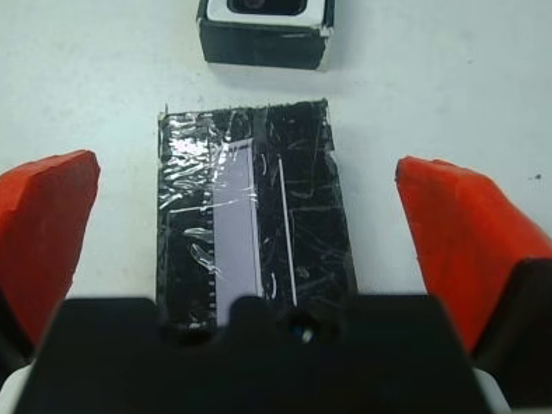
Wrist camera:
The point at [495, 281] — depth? 81 mm
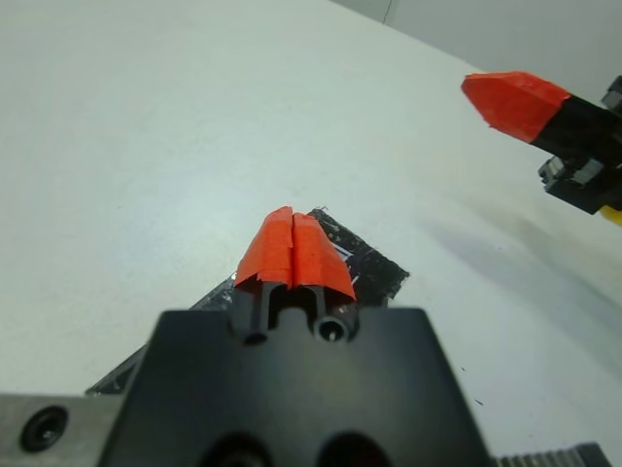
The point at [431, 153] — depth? 292 mm
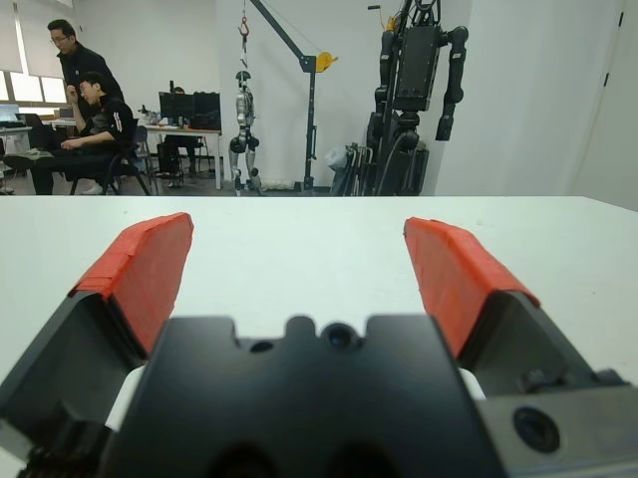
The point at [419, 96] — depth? 1645 mm
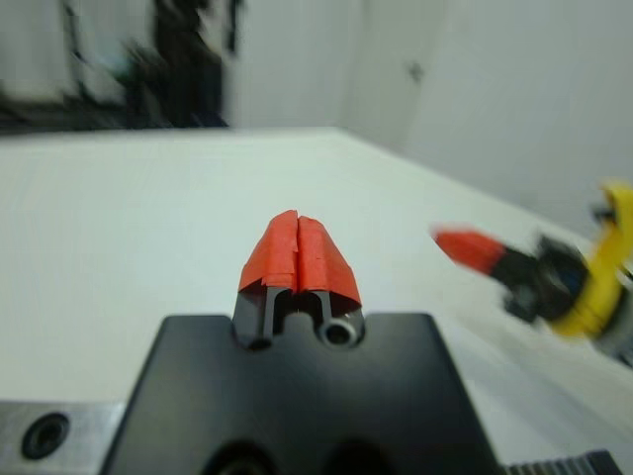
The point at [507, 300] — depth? 267 mm
